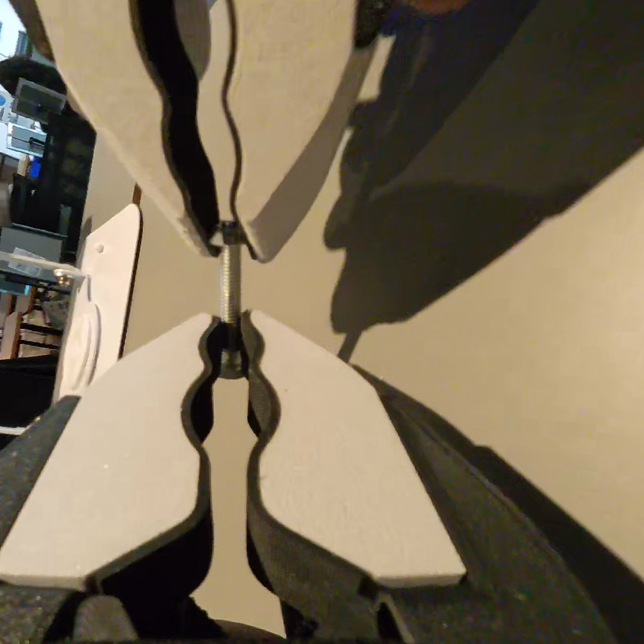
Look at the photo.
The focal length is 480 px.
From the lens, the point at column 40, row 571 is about 2 inches away.
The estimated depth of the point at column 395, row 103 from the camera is 6 inches.
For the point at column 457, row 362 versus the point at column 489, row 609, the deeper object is the point at column 457, row 362.
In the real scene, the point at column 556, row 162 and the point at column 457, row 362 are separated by 2 inches, point to point.
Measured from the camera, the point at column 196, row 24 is 5 inches away.
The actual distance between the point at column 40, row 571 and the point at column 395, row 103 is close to 6 inches.
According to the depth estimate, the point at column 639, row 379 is 4 inches from the camera.
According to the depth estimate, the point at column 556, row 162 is 5 inches from the camera.
